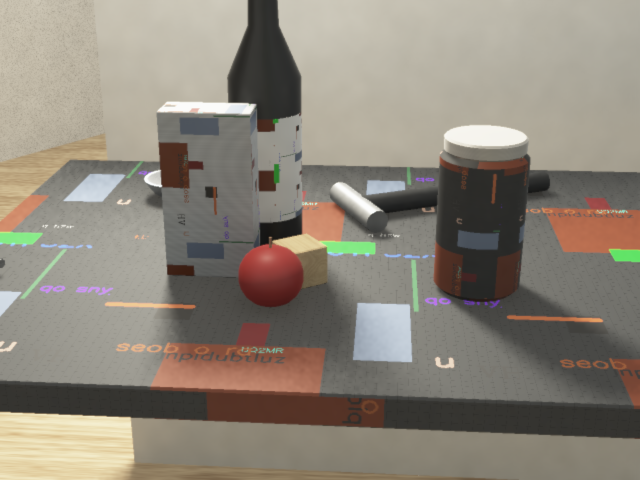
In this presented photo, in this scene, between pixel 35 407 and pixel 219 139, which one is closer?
pixel 35 407

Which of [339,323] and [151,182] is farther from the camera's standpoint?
[151,182]

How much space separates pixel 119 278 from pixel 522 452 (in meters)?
1.01

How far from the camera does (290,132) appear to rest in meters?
0.93

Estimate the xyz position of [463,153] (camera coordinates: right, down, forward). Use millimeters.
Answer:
(129, -78, 824)

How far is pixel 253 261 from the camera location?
0.84m

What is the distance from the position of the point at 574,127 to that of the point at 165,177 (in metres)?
0.79

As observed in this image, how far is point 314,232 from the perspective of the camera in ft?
3.42

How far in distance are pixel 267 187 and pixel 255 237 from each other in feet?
0.19

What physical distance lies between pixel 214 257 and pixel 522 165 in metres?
0.31

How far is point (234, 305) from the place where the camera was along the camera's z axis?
864mm

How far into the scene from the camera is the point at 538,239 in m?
1.02

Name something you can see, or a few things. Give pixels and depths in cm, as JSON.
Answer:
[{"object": "box", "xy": [208, 186], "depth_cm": 88.9}]

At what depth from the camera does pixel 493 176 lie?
81.9 cm

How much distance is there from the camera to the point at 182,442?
67.73 inches

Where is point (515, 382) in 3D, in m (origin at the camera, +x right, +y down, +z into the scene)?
(0.157, 0.114, 0.734)

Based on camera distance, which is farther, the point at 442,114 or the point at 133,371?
the point at 442,114

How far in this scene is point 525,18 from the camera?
4.558 ft
